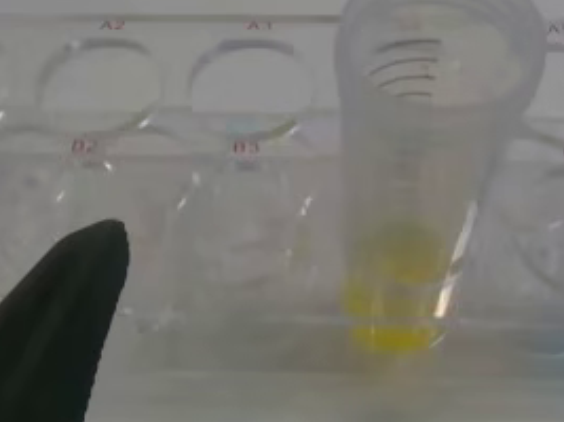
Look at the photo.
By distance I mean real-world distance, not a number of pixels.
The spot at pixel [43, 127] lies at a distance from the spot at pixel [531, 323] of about 18 cm.
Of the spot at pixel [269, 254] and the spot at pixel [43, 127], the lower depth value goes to the spot at pixel [269, 254].
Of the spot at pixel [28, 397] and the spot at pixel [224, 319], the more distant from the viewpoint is the spot at pixel [224, 319].
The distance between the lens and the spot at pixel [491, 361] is 20 cm.
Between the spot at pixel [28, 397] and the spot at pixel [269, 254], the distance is 13 cm.
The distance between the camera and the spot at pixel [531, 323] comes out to 20 cm.
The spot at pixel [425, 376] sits 20 cm from the camera.
